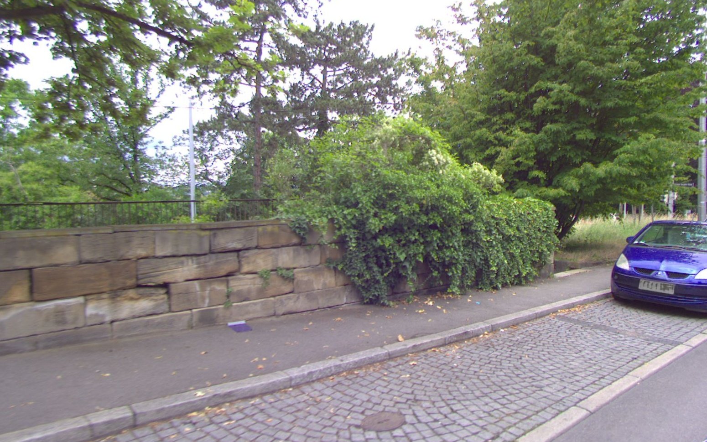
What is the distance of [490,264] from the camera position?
26.2ft

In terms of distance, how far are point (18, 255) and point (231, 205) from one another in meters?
26.3

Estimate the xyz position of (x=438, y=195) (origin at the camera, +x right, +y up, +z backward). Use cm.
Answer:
(128, 38, -684)

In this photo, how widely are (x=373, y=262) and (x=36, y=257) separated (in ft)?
12.4

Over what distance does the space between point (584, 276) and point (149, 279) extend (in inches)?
340

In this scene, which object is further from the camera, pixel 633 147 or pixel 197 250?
pixel 633 147

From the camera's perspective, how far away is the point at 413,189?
6290mm

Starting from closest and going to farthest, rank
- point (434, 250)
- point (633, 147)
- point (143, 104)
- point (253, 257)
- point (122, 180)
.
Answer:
1. point (253, 257)
2. point (434, 250)
3. point (143, 104)
4. point (633, 147)
5. point (122, 180)

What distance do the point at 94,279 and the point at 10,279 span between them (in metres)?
0.63

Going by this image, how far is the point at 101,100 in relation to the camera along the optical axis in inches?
362

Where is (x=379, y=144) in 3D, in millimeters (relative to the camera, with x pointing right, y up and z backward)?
(402, 1135, -6951)

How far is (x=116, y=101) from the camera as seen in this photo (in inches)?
364

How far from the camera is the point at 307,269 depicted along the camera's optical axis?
5734mm

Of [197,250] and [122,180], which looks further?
[122,180]

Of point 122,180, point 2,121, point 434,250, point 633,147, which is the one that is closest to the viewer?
point 434,250

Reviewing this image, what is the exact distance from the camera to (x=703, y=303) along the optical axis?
22.4ft

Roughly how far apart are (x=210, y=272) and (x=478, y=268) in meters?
4.67

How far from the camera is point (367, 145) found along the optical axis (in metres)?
6.62

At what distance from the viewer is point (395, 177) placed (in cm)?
634

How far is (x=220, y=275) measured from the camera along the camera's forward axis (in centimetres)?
504

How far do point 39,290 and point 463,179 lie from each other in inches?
277

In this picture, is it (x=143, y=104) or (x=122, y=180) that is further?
(x=122, y=180)

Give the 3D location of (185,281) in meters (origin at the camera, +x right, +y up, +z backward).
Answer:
(-1.77, -0.61, -4.77)
